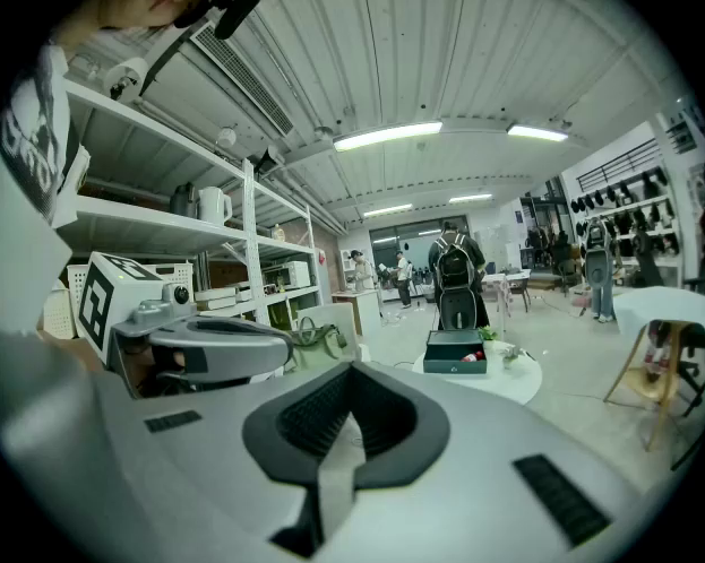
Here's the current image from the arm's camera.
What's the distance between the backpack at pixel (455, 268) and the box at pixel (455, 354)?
My estimate is 1.03 metres.
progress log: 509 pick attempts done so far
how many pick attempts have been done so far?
509 pick attempts
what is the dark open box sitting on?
it's sitting on a round white table.
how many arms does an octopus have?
an octopus has eight arms.
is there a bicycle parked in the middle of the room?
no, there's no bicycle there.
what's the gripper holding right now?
it doesn't look like it's holding anything.
